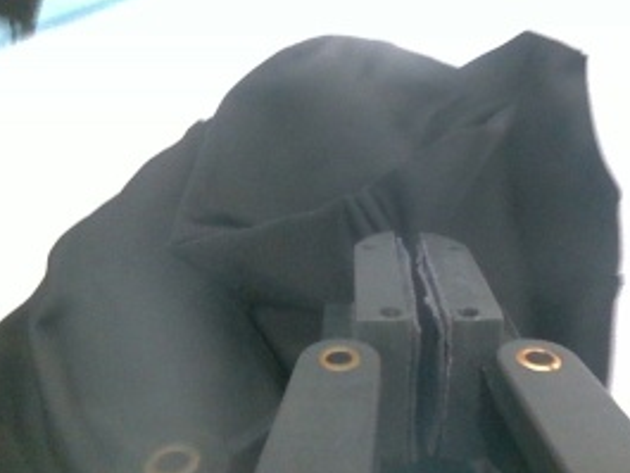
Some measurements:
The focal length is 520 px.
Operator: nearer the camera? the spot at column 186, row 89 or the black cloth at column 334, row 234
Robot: black cloth at column 334, row 234
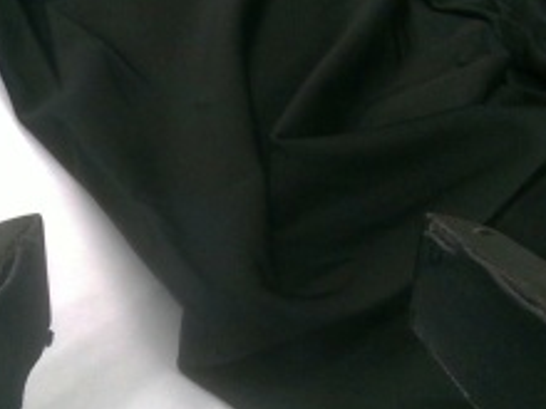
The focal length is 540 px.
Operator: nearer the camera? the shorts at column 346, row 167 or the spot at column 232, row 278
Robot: spot at column 232, row 278
